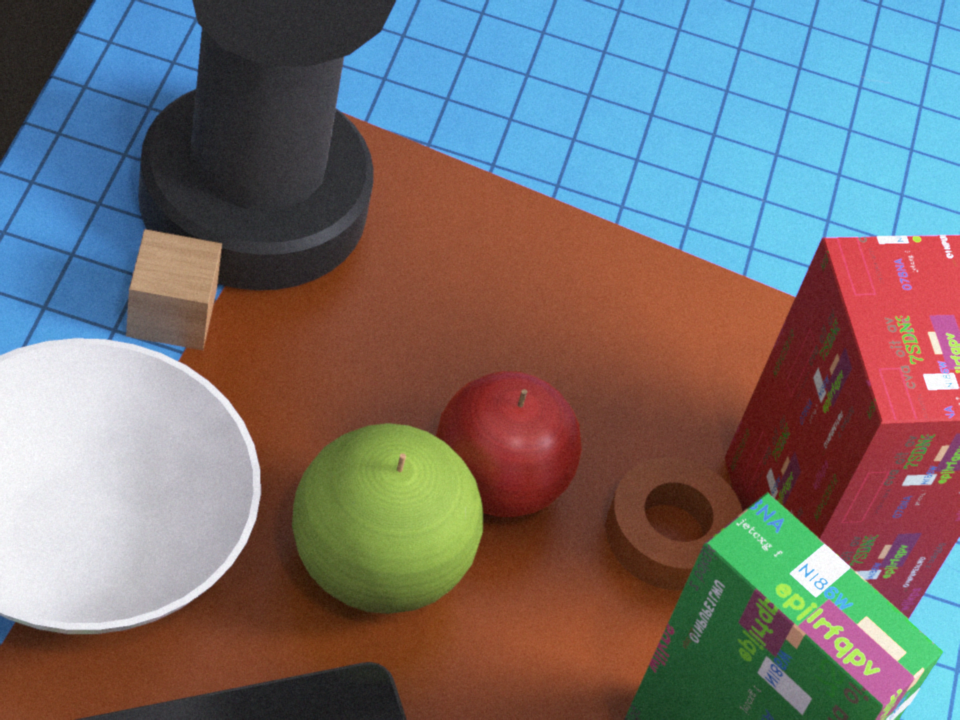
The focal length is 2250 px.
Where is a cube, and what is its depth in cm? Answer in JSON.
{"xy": [173, 289], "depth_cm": 102.5}
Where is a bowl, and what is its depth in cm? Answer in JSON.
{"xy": [115, 485], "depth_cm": 99.5}
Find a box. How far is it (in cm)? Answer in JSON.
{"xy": [865, 410], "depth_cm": 89.6}
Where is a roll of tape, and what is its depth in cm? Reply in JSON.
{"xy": [675, 490], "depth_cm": 103.3}
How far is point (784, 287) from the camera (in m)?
1.135
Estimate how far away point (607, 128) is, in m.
1.182
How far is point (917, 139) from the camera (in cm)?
121.5
